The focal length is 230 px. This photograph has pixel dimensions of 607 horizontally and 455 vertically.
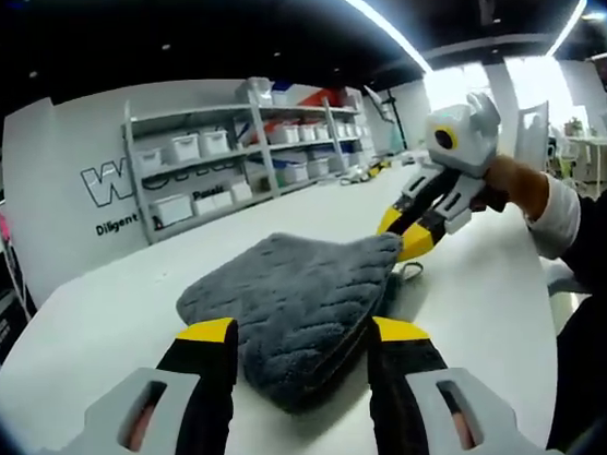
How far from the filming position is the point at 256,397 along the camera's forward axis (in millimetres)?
126

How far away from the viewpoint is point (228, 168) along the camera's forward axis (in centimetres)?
310.4

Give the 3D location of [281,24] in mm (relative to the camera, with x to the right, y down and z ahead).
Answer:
(-266, -2567, 2084)

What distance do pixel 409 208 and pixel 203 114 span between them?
2.76m

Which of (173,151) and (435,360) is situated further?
(173,151)

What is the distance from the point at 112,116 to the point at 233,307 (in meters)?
3.15

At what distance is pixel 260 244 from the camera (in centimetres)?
27.8

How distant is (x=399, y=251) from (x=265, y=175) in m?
3.36

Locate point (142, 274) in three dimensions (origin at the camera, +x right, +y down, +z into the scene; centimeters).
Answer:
(-41.1, 12.5, 48.1)

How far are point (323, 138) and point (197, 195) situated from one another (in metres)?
2.25

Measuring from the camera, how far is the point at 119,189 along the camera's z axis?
2.03 m

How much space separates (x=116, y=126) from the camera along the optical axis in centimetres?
190.7

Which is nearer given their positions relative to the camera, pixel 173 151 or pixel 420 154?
pixel 420 154

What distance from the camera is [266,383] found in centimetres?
10.4

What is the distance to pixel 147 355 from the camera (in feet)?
0.58

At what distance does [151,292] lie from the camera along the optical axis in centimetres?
35.0

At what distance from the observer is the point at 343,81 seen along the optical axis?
4.50 m

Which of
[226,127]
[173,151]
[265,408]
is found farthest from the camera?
[226,127]

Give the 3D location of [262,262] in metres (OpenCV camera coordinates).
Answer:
(-0.042, 0.036, 0.236)

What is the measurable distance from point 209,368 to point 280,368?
0.05m

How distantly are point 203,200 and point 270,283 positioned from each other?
8.476ft

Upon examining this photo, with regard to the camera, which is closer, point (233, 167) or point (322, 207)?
point (322, 207)

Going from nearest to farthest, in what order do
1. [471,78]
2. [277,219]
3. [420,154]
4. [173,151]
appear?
[277,219]
[420,154]
[173,151]
[471,78]
